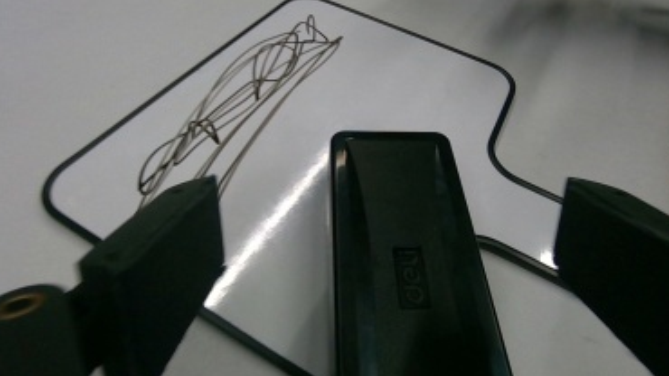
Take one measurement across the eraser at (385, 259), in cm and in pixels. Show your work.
Physical span: about 4.6 cm
Edge pixels: (335, 261), (477, 258)
Apparent span = sqrt((477 - 335)^2 + (261 - 258)^2) = 142 px
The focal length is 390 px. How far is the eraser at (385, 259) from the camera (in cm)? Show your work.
Distance = focal length * physical span / apparent span = 390 * 4.6 / 142 = 12.6 cm
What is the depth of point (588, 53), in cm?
26.7
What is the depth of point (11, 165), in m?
0.171
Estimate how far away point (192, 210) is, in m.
0.081
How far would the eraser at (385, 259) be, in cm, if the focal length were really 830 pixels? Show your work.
Distance = focal length * physical span / apparent span = 830 * 4.6 / 142 = 26.9 cm
